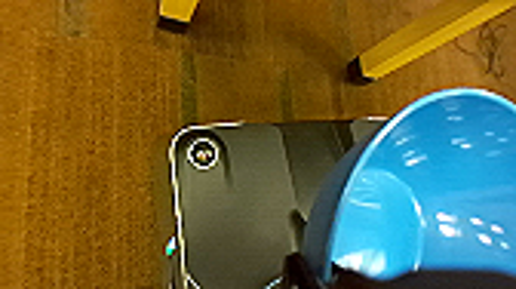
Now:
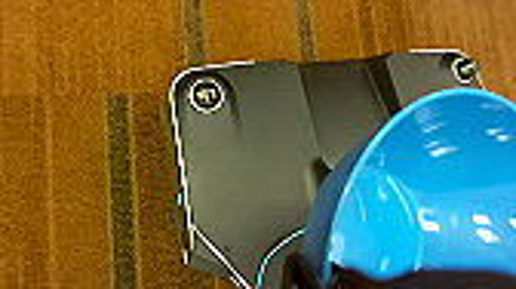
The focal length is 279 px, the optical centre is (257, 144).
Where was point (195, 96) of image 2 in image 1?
[192, 154]
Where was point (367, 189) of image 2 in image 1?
hidden
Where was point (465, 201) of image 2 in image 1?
hidden
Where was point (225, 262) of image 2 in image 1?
out of view
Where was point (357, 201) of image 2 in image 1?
hidden
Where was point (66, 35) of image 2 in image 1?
[55, 76]
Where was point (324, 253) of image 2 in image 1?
on the gripper
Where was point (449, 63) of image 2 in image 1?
hidden
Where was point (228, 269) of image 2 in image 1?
out of view
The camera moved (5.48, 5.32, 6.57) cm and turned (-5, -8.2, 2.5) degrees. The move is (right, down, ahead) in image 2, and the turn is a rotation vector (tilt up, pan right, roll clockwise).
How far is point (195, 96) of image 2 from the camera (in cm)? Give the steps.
In image 1: (192, 154)
Lens distortion: small
Without the rotation = (192, 154) rotated by (5, 8.2, -2.5) degrees = (233, 132)
Disparity in x = 233 − 195 = 38 px
Pixels from centre = 233 − 257 = -24 px
Depth = (focal length × move right − pixels from centre × move ahead) ÷ disparity = (279 × 5.48 − (-24) × 6.57) ÷ 38 = (1528.92 − (-157.68)) ÷ 38 = 1686.6 ÷ 38 = 44.4 cm
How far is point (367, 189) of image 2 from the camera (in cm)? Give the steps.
In image 1: hidden, so can't triangulate
Depth by eye ≈ 17.4 cm
